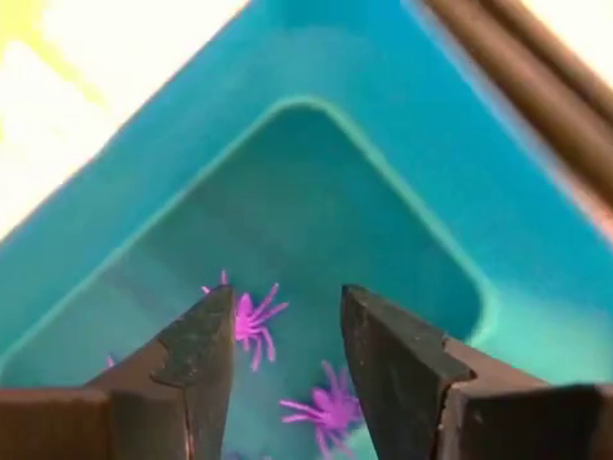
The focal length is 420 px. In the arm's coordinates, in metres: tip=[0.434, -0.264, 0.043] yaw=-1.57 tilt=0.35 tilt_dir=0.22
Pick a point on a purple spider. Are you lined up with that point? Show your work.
Purple spider: pixel (332, 414)
Where the gripper would land: (293, 277)
Gap right in the picture ≈ 0.015 m
Gap up in the picture ≈ -0.051 m
Picture right, in the arm's axes = (cos(yaw), sin(yaw)) = (cos(-1.57), sin(-1.57)) = (0.001, -1.000)
Picture up, in the arm's axes = (-sin(yaw), cos(yaw)) = (1.000, 0.001)
Move = gap right * picture right + gap up * picture up = 0.015 * (0.001, -1.000) + (-0.051) * (1.000, 0.001) = (-0.051, -0.015) m
Goal = tip + move = (0.434, -0.264) + (-0.051, -0.015) = (0.383, -0.279) m
Distance to move = sqrt((-0.051)^2 + (-0.015)^2) = 0.053 m
Lined up (within 0.02 m)? 0.053 >= 0.02, so no
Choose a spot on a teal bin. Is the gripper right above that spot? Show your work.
Teal bin: pixel (327, 164)
Where the gripper would land: (293, 277)
Gap right in the picture ≈ 0.012 m
Gap up in the picture ≈ 0.042 m
Picture right, in the arm's axes = (cos(yaw), sin(yaw)) = (cos(-1.57), sin(-1.57)) = (0.001, -1.000)
Picture up, in the arm's axes = (-sin(yaw), cos(yaw)) = (1.000, 0.001)
Move = gap right * picture right + gap up * picture up = 0.012 * (0.001, -1.000) + 0.042 * (1.000, 0.001) = (0.042, -0.012) m
Goal = tip + move = (0.434, -0.264) + (0.042, -0.012) = (0.476, -0.276) m
Distance to move = sqrt(0.042^2 + (-0.012)^2) = 0.044 m
Lined up (within 0.02 m)? 0.044 >= 0.02, so no
